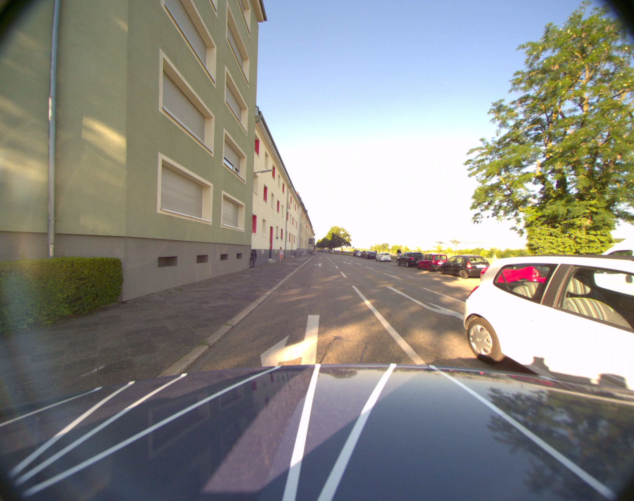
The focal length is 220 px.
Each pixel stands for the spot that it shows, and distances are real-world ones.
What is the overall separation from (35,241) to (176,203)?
11.9 feet

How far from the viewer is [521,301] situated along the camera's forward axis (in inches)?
111

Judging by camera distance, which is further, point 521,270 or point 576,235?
point 576,235

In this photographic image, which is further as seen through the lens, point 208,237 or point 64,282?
point 208,237

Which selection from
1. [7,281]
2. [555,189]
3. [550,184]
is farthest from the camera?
[555,189]

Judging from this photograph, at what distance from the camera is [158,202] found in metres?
6.58

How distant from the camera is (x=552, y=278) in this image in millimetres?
2306

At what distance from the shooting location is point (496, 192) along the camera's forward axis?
15964mm

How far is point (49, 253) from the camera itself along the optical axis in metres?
4.61

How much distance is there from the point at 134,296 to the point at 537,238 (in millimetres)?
21721

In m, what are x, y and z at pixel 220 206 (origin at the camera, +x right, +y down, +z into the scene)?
(-4.51, -2.12, 10.26)

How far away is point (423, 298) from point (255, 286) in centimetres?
670

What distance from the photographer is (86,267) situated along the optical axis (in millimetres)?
4362

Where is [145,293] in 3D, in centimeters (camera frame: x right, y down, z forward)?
(-475, 111, 613)

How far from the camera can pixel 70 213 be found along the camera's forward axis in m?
4.77

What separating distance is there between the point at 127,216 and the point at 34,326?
9.11ft

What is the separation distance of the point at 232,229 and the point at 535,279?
1158 cm

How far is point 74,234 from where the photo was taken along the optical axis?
483 cm

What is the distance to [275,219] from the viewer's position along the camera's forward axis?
77.2 ft

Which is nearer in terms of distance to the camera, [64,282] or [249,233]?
[64,282]

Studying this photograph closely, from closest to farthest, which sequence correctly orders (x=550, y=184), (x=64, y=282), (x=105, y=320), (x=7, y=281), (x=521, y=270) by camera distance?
1. (x=521, y=270)
2. (x=7, y=281)
3. (x=64, y=282)
4. (x=105, y=320)
5. (x=550, y=184)

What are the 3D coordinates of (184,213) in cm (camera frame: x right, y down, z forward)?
(-493, -144, 818)

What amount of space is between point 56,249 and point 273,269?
11.9 metres
